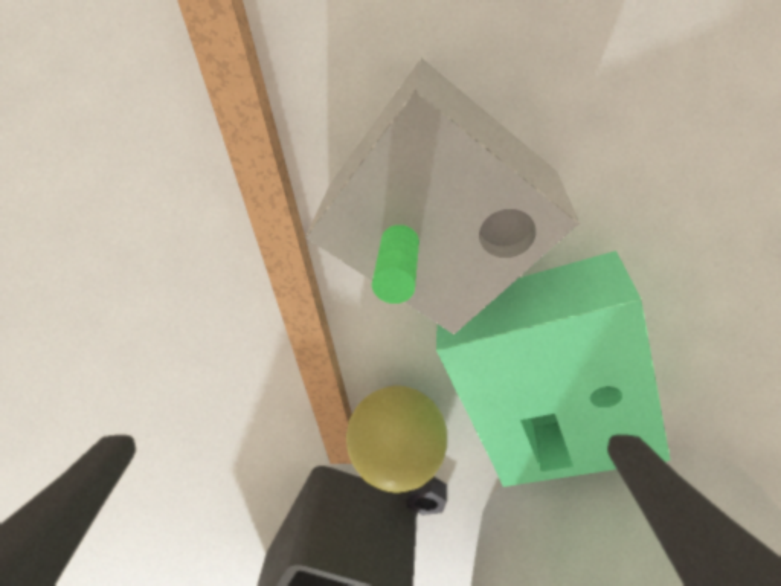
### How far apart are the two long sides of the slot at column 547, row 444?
Approximately 1.7 centimeters.

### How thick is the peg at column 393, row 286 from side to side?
Approximately 1.4 centimeters.

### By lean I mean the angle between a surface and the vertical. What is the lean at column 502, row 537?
Approximately 10 degrees.

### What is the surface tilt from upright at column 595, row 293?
Approximately 0 degrees.

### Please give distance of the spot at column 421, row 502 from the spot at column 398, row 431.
Approximately 12.6 centimeters.

